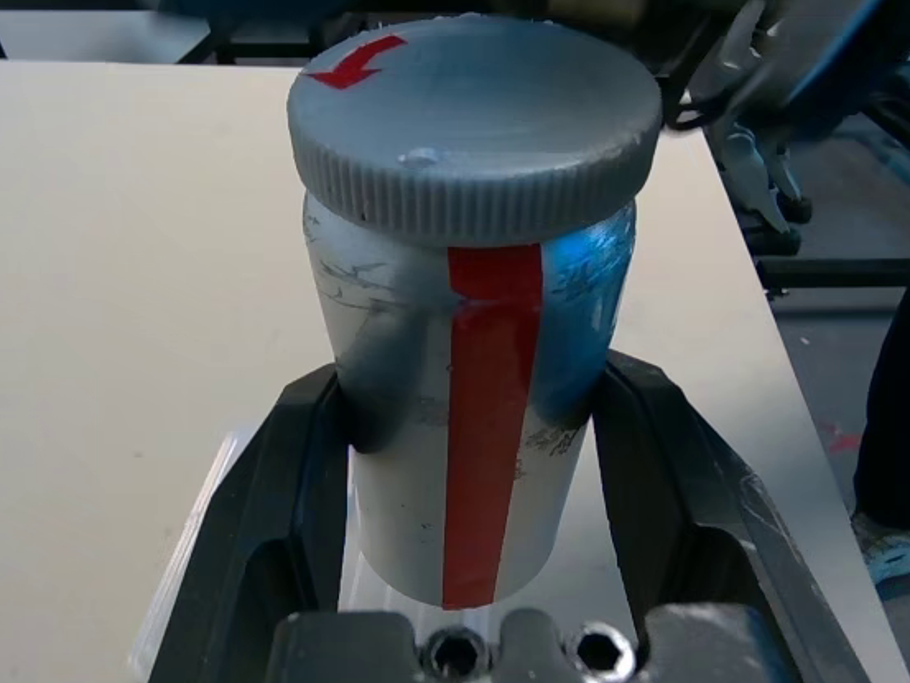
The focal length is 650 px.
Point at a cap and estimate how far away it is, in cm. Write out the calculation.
Position in the image: (474, 130)
Edge pixels: (290, 130), (657, 130)
Size in the image = 657 - 290 = 367 px
Real size ≈ 4.6 cm
Distance = focal length × real size / size in the image = 650 × 4.6 / 367 = 8.1 cm
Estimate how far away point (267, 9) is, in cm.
11.3
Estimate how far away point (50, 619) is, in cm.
23.1
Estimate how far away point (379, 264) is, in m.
0.084
